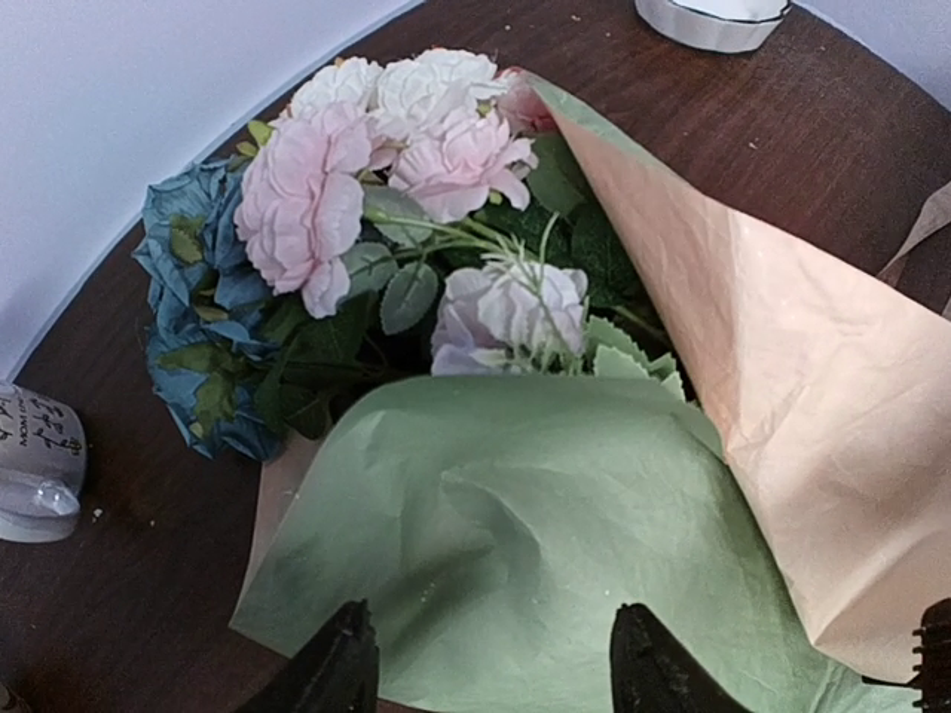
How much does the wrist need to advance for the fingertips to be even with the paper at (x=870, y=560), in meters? 0.046 meters
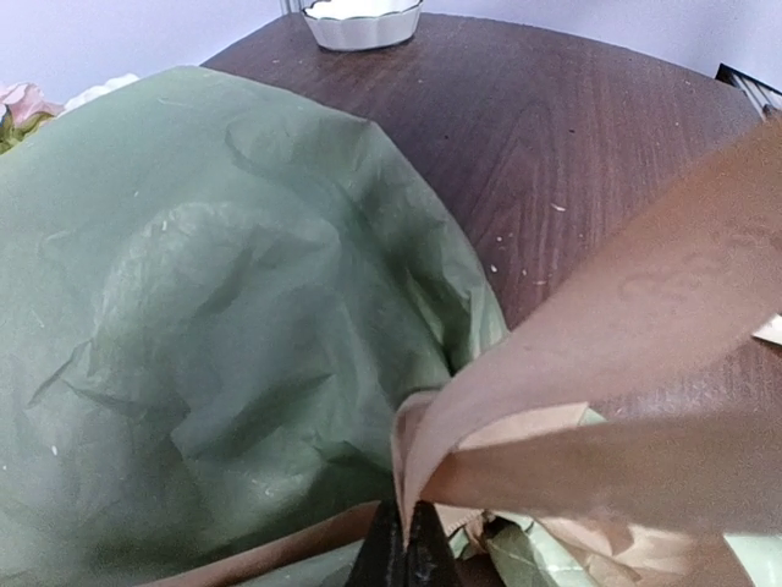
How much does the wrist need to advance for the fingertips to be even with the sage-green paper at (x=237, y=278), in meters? 0.037 meters
